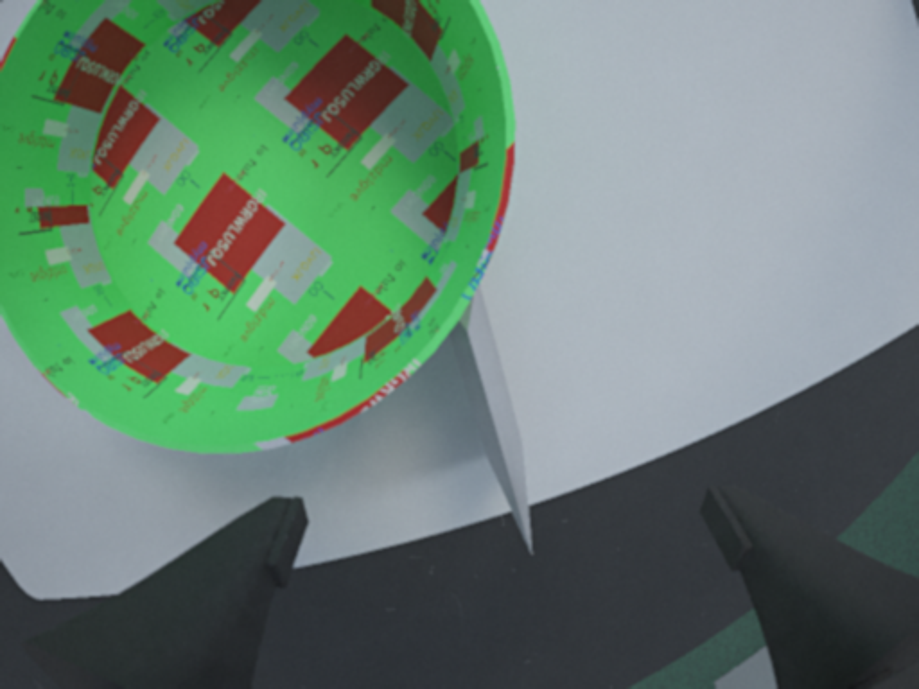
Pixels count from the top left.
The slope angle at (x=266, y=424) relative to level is 90 deg.
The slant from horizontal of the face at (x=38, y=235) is 90 deg.
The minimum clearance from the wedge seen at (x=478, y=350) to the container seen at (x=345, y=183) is 4 millimeters.
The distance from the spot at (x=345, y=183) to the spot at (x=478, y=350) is 74 millimeters.
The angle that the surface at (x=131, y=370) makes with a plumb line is 0 deg.
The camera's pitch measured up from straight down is 18 deg.
